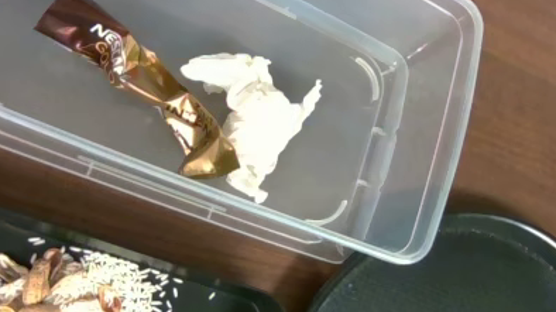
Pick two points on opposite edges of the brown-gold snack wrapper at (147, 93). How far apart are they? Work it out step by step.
Physical span ≈ 14.5 cm
Edge pixels: (55, 1), (226, 173)
Span in pixels = √((226 − 55)² + (173 − 1)²) = 243 px
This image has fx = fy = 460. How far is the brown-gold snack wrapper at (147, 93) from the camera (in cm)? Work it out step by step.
Distance from the camera = focal length × physical span / span in pixels = 460 × 14.5 / 243 = 27.4 cm
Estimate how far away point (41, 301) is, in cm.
27.7
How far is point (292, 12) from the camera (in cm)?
37.2
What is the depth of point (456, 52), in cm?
31.5
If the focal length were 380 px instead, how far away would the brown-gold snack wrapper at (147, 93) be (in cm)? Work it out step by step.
Distance from the camera = focal length × physical span / span in pixels = 380 × 14.5 / 243 = 22.7 cm
